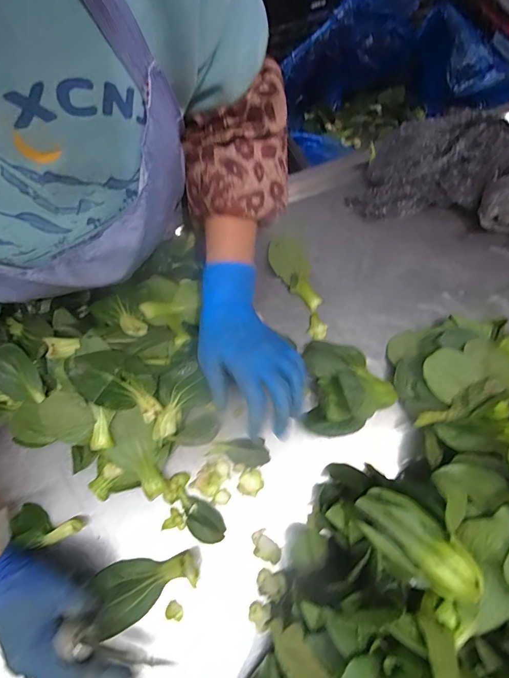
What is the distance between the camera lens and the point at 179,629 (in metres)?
0.33

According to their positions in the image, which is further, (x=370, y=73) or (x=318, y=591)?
(x=370, y=73)

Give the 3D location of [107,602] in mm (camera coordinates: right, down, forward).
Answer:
(-137, 246, 325)

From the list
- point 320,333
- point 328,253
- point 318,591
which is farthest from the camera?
point 328,253

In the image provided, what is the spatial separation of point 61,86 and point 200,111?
16.1 cm

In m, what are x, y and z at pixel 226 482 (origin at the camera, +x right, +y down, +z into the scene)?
(-0.031, 0.156, 0.378)

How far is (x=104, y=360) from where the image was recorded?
349 mm

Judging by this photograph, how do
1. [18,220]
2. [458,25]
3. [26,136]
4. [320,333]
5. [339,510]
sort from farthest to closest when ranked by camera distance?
1. [458,25]
2. [320,333]
3. [339,510]
4. [18,220]
5. [26,136]

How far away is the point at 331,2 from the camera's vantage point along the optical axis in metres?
1.26

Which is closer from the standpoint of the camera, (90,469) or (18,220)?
(18,220)

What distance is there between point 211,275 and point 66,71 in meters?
0.21

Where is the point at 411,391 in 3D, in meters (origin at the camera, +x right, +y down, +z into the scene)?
(0.186, 0.062, 0.413)

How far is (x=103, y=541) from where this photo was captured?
0.36 metres

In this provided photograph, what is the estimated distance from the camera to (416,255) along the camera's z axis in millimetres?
486

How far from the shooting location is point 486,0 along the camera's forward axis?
0.78 meters

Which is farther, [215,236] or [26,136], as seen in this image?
[215,236]

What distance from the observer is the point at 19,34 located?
16.2 centimetres

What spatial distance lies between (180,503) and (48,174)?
1.047 feet

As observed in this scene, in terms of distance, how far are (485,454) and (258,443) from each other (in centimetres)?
23.4

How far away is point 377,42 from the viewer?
2.426 feet

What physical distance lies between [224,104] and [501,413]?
0.41m

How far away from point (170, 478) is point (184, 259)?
268 mm

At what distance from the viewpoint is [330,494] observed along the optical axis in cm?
35.0
